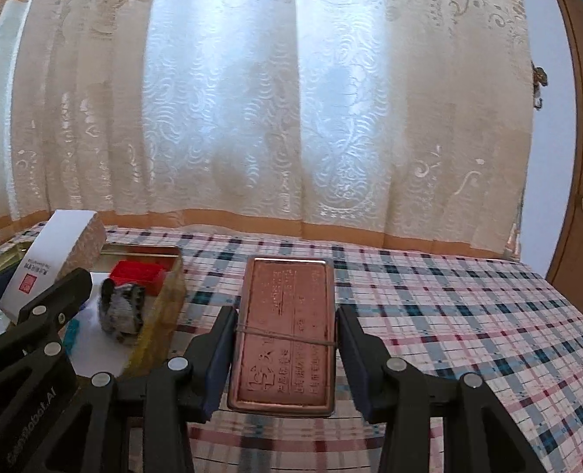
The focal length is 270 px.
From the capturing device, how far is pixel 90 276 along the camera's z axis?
116 millimetres

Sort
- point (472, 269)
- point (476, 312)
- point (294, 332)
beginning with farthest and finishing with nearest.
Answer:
point (472, 269), point (476, 312), point (294, 332)

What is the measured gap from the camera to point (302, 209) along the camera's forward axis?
45.5 cm

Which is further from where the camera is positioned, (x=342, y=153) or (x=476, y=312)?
(x=342, y=153)

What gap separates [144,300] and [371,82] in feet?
1.38

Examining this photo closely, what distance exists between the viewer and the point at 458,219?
0.43 metres

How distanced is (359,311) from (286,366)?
0.22m

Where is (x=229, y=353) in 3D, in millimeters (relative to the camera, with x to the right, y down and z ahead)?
(-24, 45, 95)

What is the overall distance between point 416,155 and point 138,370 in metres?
0.46

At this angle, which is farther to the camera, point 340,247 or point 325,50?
point 340,247

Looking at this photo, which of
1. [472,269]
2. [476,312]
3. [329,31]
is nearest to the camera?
[476,312]

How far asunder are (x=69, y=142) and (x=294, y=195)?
1.577ft

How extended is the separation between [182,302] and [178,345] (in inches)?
2.59

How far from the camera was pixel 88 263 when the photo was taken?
4.72 inches

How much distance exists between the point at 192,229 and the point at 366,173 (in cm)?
31.5

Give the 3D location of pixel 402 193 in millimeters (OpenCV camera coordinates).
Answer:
(192, -75, 432)

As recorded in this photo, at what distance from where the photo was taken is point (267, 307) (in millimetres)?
113

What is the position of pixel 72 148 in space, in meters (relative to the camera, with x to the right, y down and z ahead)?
(-0.447, -0.185, 0.392)

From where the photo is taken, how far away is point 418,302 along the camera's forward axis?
1.022 feet

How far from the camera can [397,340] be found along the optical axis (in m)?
0.24

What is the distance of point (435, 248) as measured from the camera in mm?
461

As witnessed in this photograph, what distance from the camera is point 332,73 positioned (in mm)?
354

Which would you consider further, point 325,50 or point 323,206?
point 323,206
